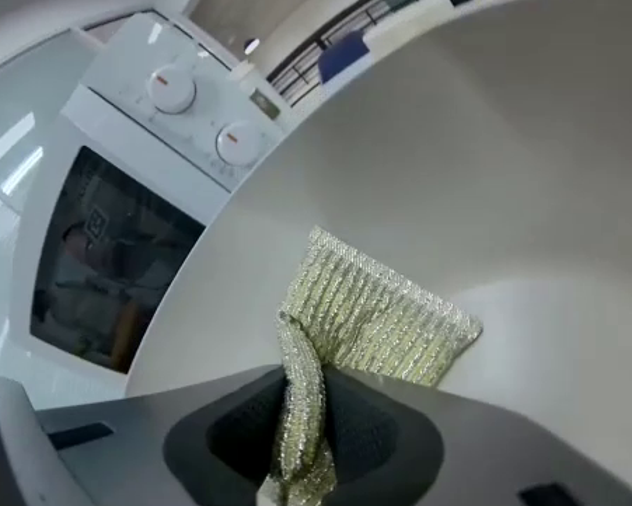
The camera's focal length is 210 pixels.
Q1. Where along the depth axis is pixel column 145, row 98, counting from the camera?
A1. ~122 mm

Q2. Say which is more distant from the camera: pixel column 331, row 387 or pixel column 379, row 276.
A2. pixel column 379, row 276

Q3. How far do you reckon pixel column 219, row 161 is from pixel column 379, row 276?
A3. ~171 mm

Q4. Which of pixel column 419, row 411 and pixel column 168, row 168 is the camera farther from?
A4. pixel column 168, row 168

